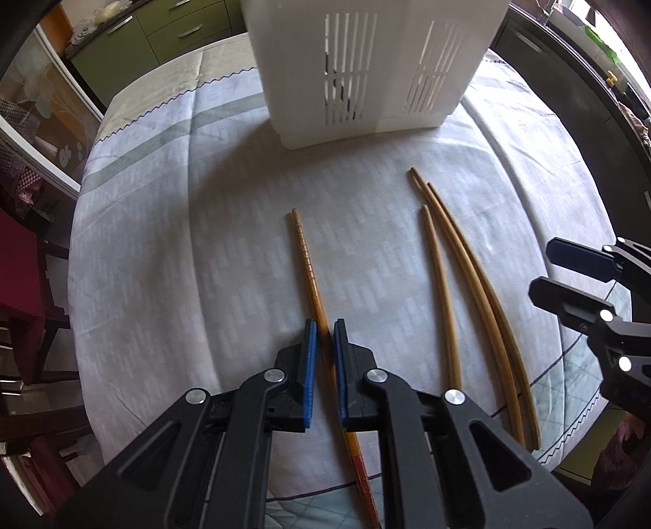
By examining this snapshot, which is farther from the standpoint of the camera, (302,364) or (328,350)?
(328,350)

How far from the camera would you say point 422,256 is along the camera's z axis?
0.138m

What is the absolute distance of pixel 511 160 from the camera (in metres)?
0.157

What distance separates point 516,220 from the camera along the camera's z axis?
144 mm

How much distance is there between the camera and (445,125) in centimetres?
16.3

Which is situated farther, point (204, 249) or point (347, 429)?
point (204, 249)

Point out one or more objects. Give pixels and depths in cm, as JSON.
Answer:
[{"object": "white slotted holder", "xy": [365, 73], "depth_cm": 10.1}, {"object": "dark ridged chopstick", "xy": [306, 254], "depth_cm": 13.7}, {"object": "tablecloth", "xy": [162, 243], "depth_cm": 14.1}]

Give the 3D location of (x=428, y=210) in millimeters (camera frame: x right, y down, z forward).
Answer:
(64, -34, 142)

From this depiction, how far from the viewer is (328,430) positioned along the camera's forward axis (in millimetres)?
116

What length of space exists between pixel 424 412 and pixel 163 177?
21.1 centimetres

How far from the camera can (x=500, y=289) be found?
0.133 meters

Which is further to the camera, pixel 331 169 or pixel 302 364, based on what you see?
pixel 331 169

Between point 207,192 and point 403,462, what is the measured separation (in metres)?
0.172

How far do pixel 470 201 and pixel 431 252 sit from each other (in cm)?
5.2

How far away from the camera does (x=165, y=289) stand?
0.134 metres

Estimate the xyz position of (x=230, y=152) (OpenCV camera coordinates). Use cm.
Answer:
(-6.5, -8.1, 15.6)

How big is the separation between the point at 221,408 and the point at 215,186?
0.135m

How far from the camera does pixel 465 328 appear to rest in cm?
12.8
